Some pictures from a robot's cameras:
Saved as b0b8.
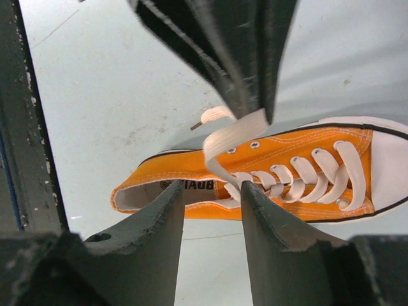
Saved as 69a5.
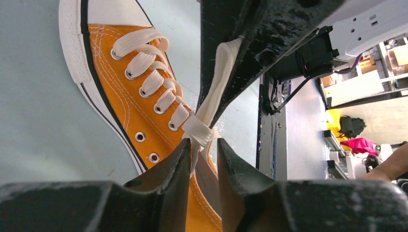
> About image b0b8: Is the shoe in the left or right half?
right
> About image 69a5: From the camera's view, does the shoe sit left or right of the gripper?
left
